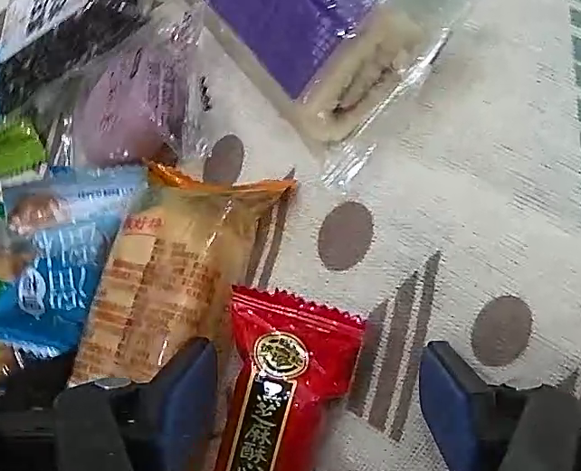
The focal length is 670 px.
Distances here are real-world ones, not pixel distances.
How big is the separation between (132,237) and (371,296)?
0.062m

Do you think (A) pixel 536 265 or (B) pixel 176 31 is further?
(B) pixel 176 31

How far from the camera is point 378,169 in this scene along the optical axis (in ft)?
0.564

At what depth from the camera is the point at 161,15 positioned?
0.203m

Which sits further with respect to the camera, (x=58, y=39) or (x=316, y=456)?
(x=58, y=39)

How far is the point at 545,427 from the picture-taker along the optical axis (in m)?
0.083

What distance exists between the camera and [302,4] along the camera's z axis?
0.559 ft

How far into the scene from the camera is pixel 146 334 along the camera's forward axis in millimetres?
154

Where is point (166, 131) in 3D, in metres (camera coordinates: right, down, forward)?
(-0.035, -0.029, 0.187)

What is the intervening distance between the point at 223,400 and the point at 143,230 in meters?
0.048

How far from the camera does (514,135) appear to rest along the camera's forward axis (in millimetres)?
163

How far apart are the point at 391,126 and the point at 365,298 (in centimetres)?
4.6

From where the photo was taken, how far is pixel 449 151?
167mm

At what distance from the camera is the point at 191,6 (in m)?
0.200

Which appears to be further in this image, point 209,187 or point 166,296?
point 209,187

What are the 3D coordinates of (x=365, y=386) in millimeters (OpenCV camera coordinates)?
(18, 37, 160)

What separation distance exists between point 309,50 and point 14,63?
0.366 feet

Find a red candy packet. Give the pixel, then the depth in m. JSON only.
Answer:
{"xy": [277, 409], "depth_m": 0.147}
